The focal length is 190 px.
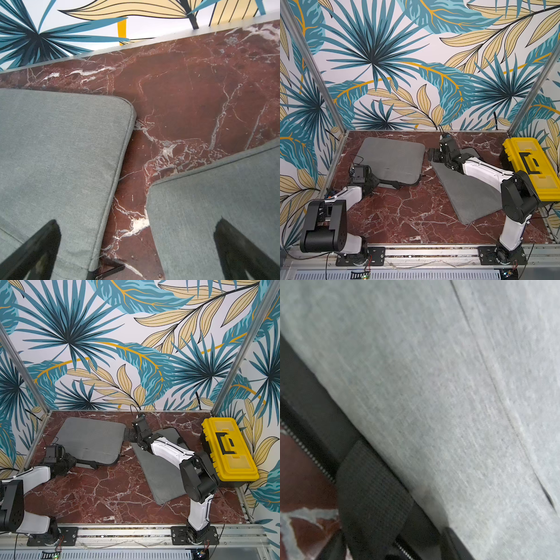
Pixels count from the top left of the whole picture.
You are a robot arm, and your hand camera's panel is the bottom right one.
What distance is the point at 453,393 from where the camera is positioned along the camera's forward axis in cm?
8.5

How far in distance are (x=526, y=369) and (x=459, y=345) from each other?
0.155 ft

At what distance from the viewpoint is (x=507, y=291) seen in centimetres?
9.5

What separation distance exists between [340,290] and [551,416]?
0.432 ft

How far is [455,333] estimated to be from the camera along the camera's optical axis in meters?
0.082

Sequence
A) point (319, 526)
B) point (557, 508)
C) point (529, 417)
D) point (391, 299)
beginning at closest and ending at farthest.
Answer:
point (391, 299)
point (319, 526)
point (529, 417)
point (557, 508)

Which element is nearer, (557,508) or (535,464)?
(535,464)

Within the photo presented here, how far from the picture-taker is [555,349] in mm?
126

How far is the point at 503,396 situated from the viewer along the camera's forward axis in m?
0.101

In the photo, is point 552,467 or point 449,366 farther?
point 552,467

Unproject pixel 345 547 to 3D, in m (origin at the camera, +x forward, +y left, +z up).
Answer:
(0.080, 0.034, -0.054)

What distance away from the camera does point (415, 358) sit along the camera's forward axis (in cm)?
7.5

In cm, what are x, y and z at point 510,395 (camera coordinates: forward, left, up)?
(10.4, -4.5, 1.1)

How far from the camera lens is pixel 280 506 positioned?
0.079 m

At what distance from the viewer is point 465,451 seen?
9.4 cm

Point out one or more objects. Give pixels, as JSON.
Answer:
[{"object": "black webbing strap", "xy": [371, 491]}]

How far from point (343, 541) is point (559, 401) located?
5.78 inches

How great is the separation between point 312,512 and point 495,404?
103mm
